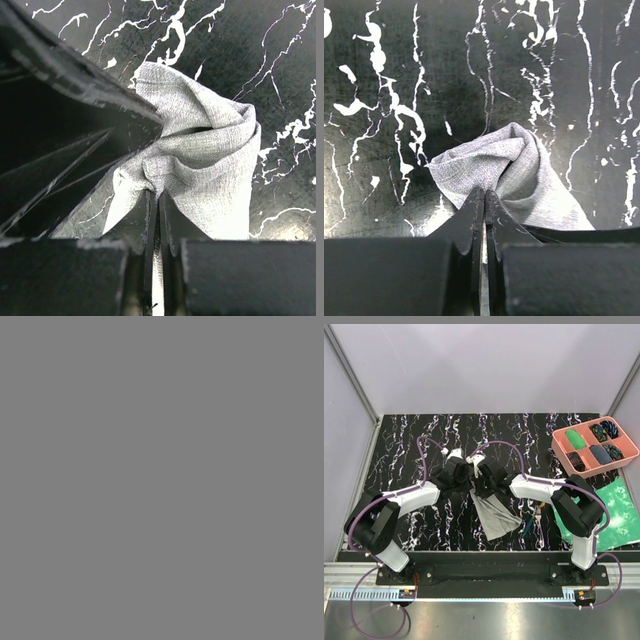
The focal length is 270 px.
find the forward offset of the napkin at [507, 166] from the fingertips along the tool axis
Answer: 0.025 m.
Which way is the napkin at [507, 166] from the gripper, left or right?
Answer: Right.
